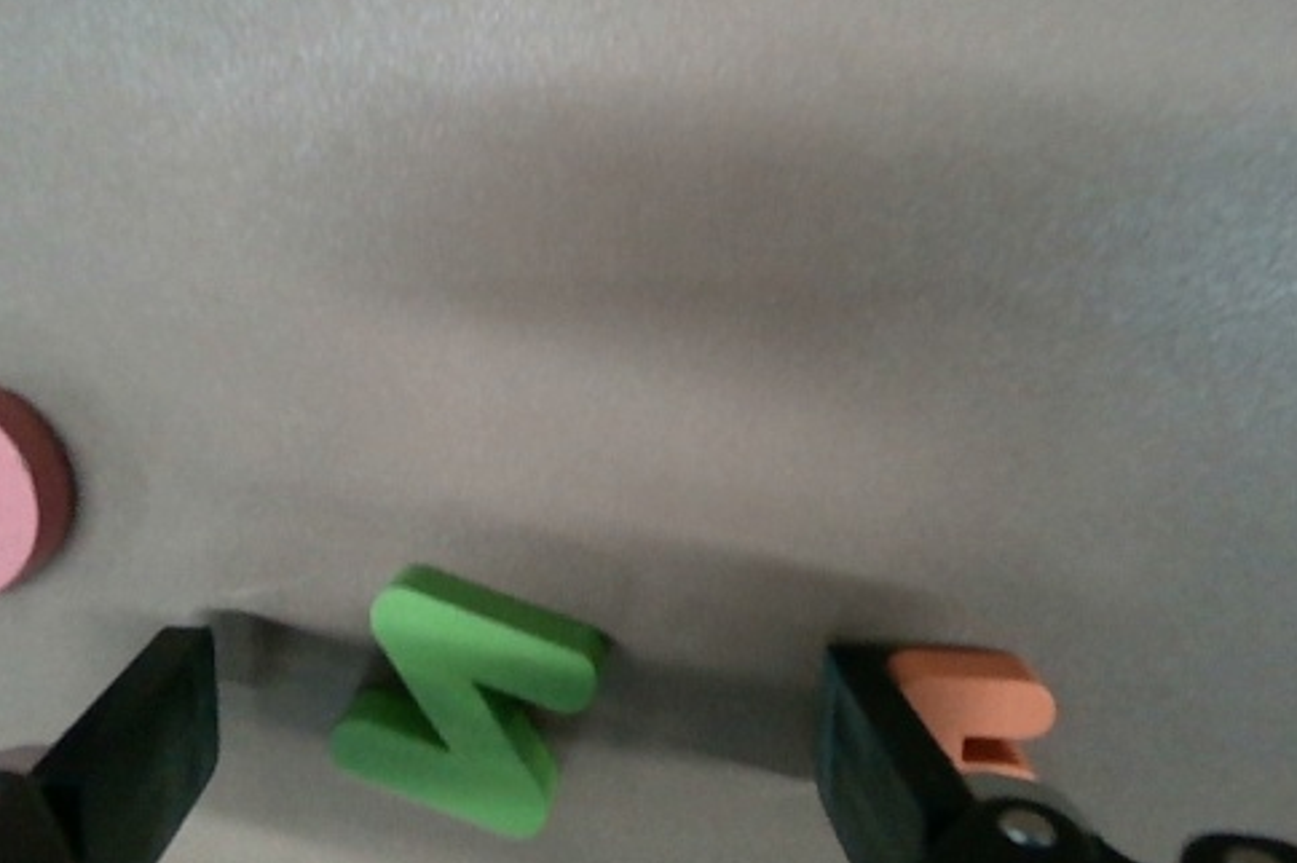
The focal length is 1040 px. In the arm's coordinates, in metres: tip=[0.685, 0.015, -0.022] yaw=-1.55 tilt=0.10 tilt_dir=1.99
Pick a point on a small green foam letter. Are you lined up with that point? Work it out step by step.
Small green foam letter: at (451, 738)
Going straight down, the gripper lands at: (522, 685)
Error right in the picture ≈ -0.006 m
Error up in the picture ≈ 0.005 m (as if seen from straight overhead; perspective puts the point's pixel below the landing spot)
Picture right, in the arm's axes = (cos(yaw), sin(yaw)) = (cos(-1.55), sin(-1.55)) = (0.021, -1.000)
Picture up, in the arm's axes = (-sin(yaw), cos(yaw)) = (1.000, 0.021)
Move = error right · picture right + error up · picture up = -0.006 · (0.021, -1.000) + 0.005 · (1.000, 0.021) = (0.005, 0.006) m
Target = tip + move = (0.685, 0.015) + (0.005, 0.006) = (0.690, 0.021) m
Distance to move = √(0.005² + 0.006²) = 0.008 m
Lined up (within 0.02 m)? 0.008 < 0.02, so yes
